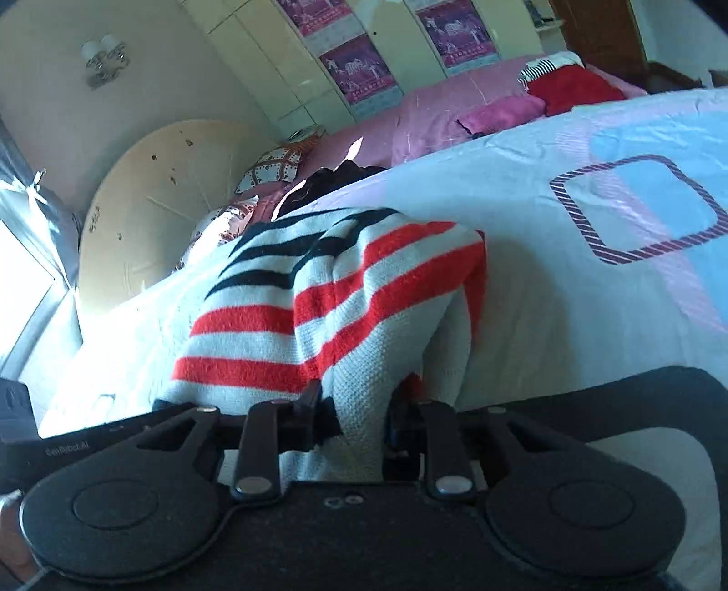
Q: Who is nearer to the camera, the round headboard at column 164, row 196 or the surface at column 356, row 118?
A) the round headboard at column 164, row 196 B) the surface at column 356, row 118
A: A
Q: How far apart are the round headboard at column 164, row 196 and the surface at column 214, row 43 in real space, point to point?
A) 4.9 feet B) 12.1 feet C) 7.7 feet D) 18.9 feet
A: A
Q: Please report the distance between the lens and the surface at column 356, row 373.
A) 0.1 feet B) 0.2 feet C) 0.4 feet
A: C
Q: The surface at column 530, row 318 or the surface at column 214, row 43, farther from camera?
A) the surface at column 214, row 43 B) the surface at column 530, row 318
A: A
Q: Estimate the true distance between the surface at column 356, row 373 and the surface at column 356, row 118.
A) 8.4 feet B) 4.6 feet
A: A
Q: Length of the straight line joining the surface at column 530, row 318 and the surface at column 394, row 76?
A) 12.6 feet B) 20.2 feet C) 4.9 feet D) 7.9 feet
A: D
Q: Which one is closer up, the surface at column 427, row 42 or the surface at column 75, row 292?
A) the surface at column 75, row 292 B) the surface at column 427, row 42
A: A
